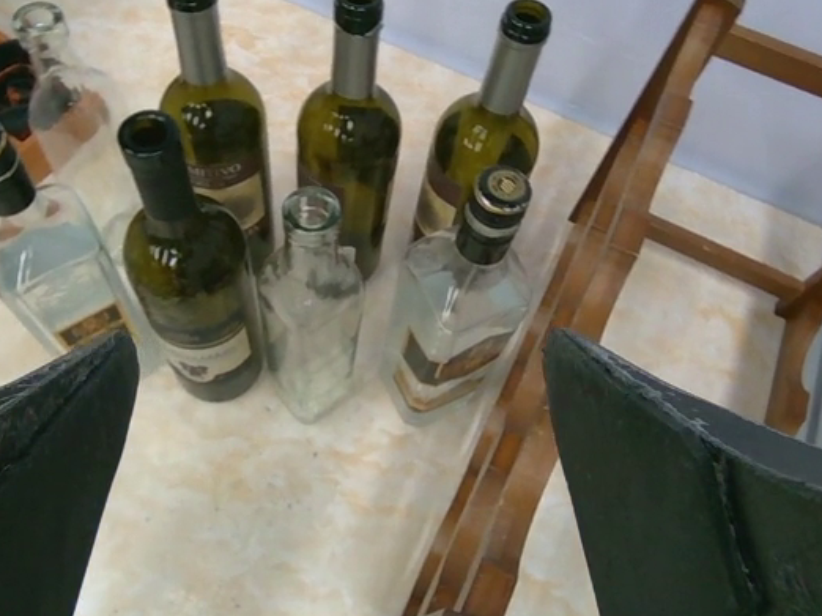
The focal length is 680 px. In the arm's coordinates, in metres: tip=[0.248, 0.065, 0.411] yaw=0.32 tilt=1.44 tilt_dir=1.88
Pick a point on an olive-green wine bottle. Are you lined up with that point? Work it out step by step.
Olive-green wine bottle: at (350, 115)
Spot straight below the gripper: (307, 582)
Offset right in the image ~ 0.014 m
Offset up in the image ~ 0.248 m
Image right, in the arm's axes = (cos(yaw), sin(yaw)) = (cos(0.32), sin(0.32)) = (0.949, 0.315)
Image up, in the arm's axes = (-sin(yaw), cos(yaw)) = (-0.315, 0.949)
Move = offset right * image right + offset up * image up = 0.014 * (0.949, 0.315) + 0.248 * (-0.315, 0.949) = (-0.065, 0.240) m
Goal = tip + move = (0.248, 0.065) + (-0.065, 0.240) = (0.183, 0.305) m
Length of the move = sqrt((-0.065)**2 + 0.240**2) = 0.249 m
Lined up (within 0.02 m)? 0.249 >= 0.02, so no
